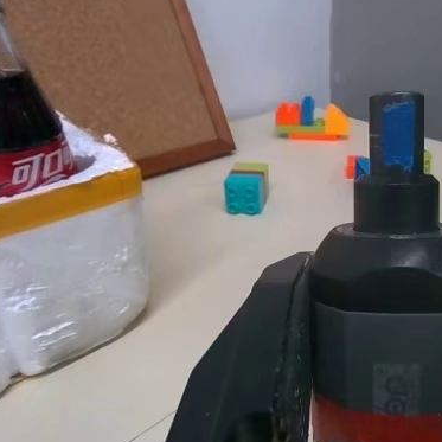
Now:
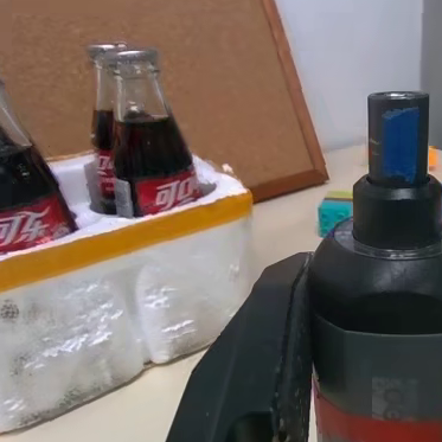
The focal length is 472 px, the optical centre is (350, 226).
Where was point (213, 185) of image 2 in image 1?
[92, 158]
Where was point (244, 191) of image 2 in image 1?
[130, 165]
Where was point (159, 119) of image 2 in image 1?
[9, 74]
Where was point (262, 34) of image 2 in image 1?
out of view
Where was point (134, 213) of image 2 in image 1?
out of view
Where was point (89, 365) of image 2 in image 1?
out of view
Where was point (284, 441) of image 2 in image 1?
on the gripper
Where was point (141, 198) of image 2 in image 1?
out of view
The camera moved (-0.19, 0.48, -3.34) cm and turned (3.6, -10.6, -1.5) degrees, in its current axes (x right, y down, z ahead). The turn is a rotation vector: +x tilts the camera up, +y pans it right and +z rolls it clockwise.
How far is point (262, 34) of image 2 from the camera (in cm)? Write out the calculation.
Match in image 1: out of view, so can't triangulate
Estimated depth ~ 72.5 cm
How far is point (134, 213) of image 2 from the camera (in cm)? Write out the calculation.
Match in image 1: out of view, so can't triangulate
Estimated depth ~ 31.0 cm
